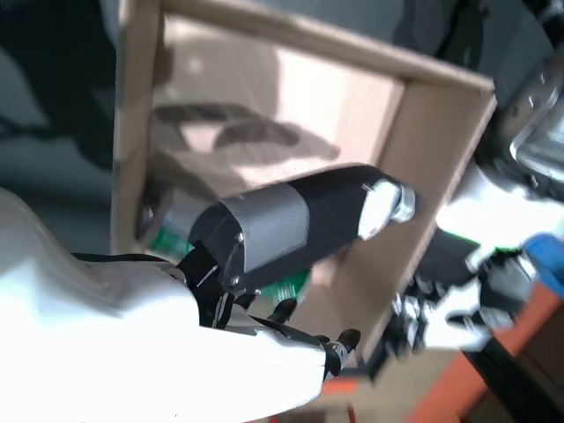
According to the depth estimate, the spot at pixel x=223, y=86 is 23 cm from the camera.
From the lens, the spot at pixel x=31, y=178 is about 25 cm away.
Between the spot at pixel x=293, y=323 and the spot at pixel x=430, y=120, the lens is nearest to the spot at pixel x=430, y=120.
